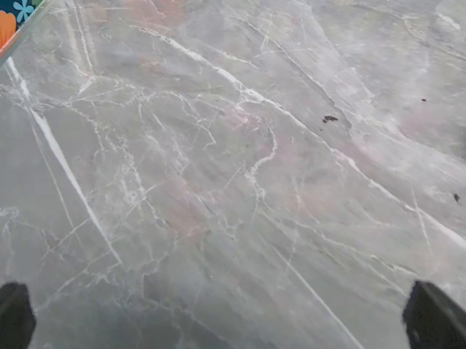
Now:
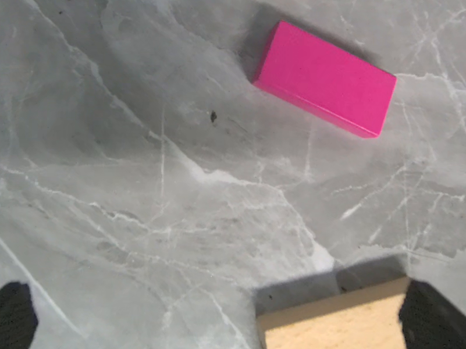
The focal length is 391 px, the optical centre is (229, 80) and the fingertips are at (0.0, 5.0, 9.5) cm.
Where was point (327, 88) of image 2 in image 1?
out of view
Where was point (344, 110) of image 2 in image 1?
out of view
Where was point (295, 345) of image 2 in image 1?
out of view
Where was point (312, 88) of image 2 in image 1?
out of view
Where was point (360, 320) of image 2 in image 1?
out of view
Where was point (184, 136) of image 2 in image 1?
[436, 211]
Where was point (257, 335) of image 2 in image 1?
out of view
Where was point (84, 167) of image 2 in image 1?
[358, 227]
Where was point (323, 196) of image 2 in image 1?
out of view
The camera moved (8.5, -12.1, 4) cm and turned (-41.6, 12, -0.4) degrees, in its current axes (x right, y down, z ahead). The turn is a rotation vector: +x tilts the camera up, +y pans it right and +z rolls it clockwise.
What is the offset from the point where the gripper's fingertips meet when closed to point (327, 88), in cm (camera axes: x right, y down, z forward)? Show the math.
In image 1: out of view, so can't triangulate
Estimated depth ≈ 17.4 cm
Right of the camera = (x - centre x) * depth / focal length = (327 - 229) * 17.4 / 391 = 4.4 cm
Down from the camera = (y - centre y) * depth / focal length = (88 - 80) * 17.4 / 391 = 0.4 cm
Offset = (right, down, depth) - fingertips = (4.4, 0.4, 17.4) - (0.0, 5.0, 9.5) = (4.4, -4.6, 7.9) cm
Between the fingers? no
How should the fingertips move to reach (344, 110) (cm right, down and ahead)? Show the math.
In image 1: out of view, so can't triangulate
Estimated depth ≈ 17.4 cm
Right of the camera = (x - centre x) * depth / focal length = (344 - 229) * 17.4 / 391 = 5.1 cm
Down from the camera = (y - centre y) * depth / focal length = (110 - 80) * 17.4 / 391 = 1.3 cm
Offset = (right, down, depth) - fingertips = (5.1, 1.3, 17.4) - (0.0, 5.0, 9.5) = (5.1, -3.7, 7.9) cm
Between the fingers? no
